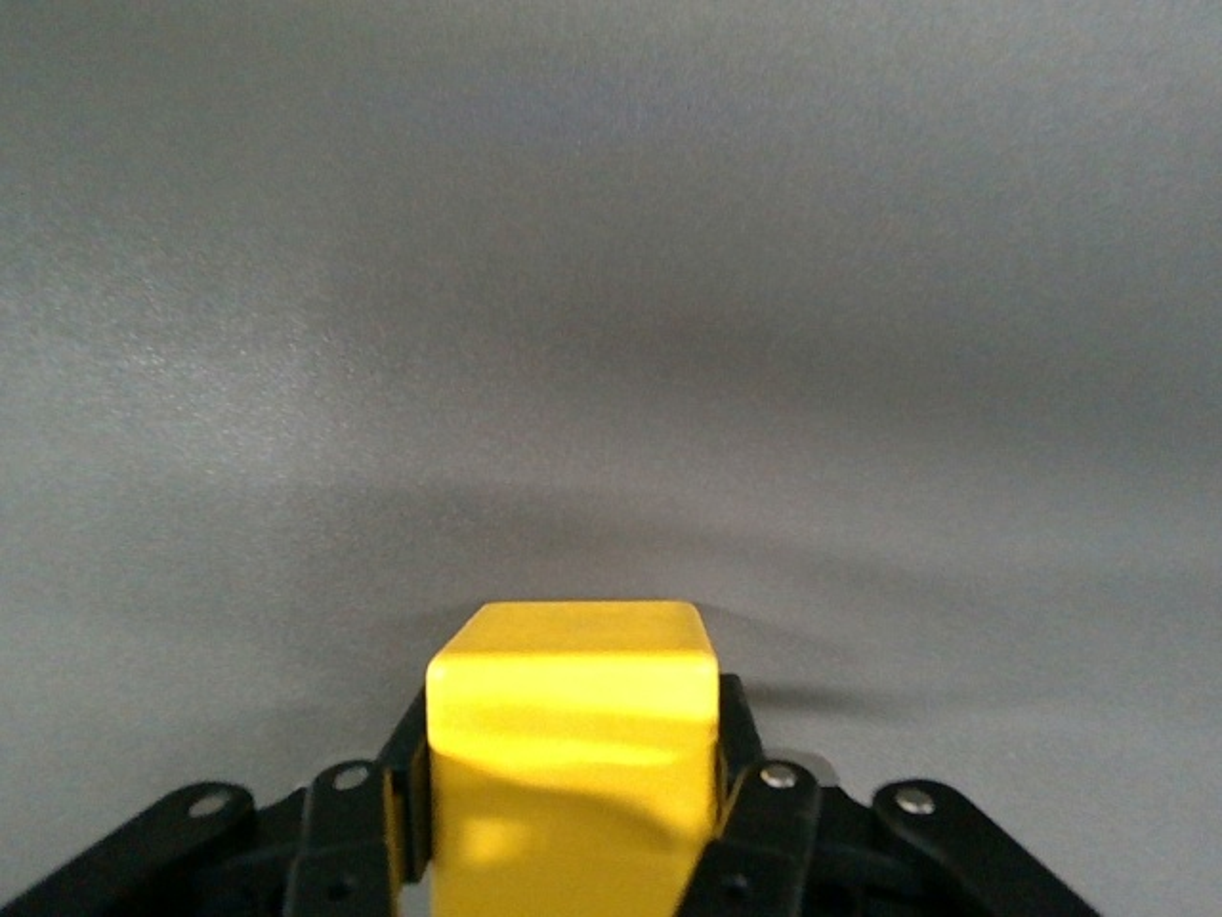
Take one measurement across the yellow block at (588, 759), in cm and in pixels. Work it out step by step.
Actual size ≈ 4.7 cm
Opposite edges: (432, 759), (715, 759)
Size in the image = 715 - 432 = 283 px
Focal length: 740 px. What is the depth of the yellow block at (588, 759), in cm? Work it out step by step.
Distance from the camera = focal length · actual size / size in the image = 740 · 4.7 / 283 = 12.3 cm
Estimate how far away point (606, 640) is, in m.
0.134
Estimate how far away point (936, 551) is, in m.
0.177
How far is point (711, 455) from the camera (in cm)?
17.5
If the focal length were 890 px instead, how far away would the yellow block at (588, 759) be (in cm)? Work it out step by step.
Distance from the camera = focal length · actual size / size in the image = 890 · 4.7 / 283 = 14.8 cm
